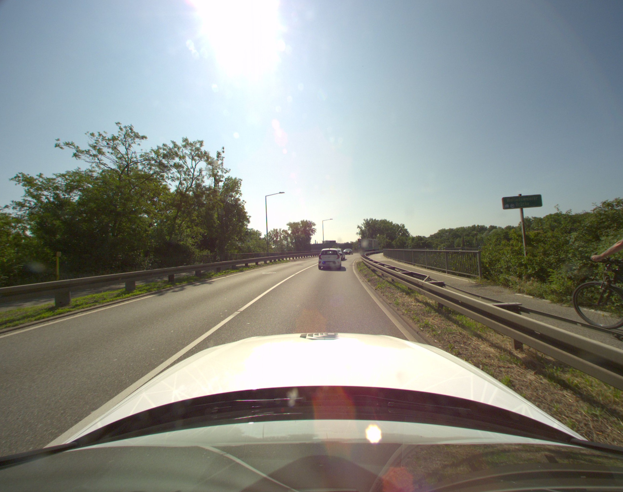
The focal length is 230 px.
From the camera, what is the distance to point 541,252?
610 centimetres

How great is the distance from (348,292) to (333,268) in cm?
923

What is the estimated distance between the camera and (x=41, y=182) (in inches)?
482

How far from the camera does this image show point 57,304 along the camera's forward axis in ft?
19.6

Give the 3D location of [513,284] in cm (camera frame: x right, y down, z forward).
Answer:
(517, 103, 607)

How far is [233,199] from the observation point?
72.6 ft

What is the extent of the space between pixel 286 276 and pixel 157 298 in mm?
6085

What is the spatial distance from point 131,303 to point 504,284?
418 inches

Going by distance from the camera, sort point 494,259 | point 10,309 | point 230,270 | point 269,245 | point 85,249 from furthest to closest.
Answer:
1. point 269,245
2. point 230,270
3. point 85,249
4. point 494,259
5. point 10,309

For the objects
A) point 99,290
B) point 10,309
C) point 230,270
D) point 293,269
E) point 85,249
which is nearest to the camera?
point 10,309

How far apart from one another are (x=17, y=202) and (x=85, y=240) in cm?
285

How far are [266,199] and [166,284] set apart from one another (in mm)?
23011

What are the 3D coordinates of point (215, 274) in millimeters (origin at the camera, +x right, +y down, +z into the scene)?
(-5358, 1577, 12425)

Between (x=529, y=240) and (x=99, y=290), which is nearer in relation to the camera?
(x=529, y=240)

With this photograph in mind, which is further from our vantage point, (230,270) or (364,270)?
(230,270)

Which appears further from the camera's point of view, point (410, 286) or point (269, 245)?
point (269, 245)

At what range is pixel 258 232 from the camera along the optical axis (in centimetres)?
2962

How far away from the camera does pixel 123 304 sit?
626 centimetres

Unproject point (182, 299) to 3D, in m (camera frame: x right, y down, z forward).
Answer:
(-3.97, 1.60, 6.93)

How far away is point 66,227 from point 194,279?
7.04 m

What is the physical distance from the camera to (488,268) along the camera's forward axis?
293 inches

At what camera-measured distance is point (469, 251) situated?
8.37 meters

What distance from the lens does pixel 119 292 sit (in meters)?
7.45
